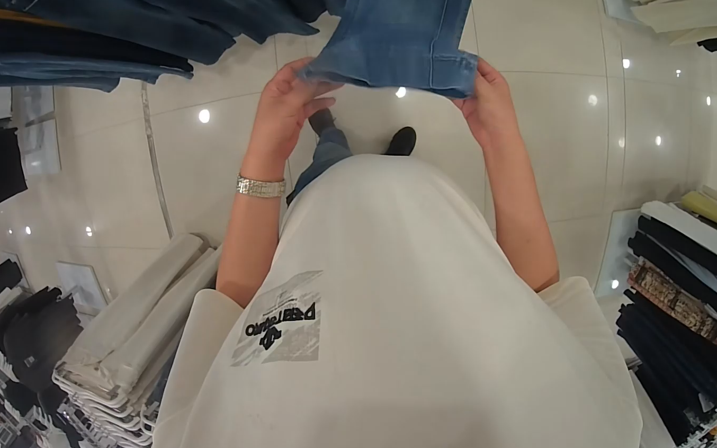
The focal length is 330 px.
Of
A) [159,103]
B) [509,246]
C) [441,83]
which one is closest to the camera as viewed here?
[441,83]

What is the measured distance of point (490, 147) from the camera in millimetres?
408

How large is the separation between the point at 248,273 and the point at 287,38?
4.152ft

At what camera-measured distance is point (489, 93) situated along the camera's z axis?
0.37 metres

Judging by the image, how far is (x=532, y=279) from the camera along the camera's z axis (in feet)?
1.34

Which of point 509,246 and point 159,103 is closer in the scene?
point 509,246

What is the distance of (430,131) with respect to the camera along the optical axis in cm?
144.6

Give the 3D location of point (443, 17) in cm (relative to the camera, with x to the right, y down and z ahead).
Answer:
(18.0, -42.8, 56.2)

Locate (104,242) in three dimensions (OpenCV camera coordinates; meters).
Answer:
(-1.698, 0.187, 1.680)

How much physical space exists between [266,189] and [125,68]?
3.213 ft

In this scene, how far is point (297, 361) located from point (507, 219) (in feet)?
1.10

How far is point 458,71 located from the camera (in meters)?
0.36

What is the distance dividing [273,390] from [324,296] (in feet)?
0.28

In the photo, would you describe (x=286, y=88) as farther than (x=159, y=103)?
No

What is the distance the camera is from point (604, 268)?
5.215ft

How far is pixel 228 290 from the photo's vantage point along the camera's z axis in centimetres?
40.1

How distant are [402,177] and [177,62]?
3.584 feet

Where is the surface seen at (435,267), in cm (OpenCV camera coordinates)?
(6.8, 3.9, 28.2)

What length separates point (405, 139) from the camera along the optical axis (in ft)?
4.54

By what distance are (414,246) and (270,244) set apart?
20.8 cm

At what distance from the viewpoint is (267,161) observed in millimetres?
397

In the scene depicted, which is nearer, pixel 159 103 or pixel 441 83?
pixel 441 83

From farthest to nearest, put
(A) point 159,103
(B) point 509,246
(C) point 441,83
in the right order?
(A) point 159,103
(B) point 509,246
(C) point 441,83
